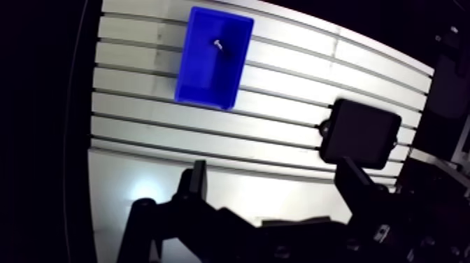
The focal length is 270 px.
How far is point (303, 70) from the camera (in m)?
0.513
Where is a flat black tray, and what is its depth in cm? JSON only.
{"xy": [359, 133], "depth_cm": 57.3}
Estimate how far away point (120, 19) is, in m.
0.442
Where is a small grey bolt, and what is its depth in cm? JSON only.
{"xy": [219, 46], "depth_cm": 47.0}
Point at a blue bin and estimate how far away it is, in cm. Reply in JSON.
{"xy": [202, 82], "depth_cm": 50.0}
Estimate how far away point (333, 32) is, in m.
0.491
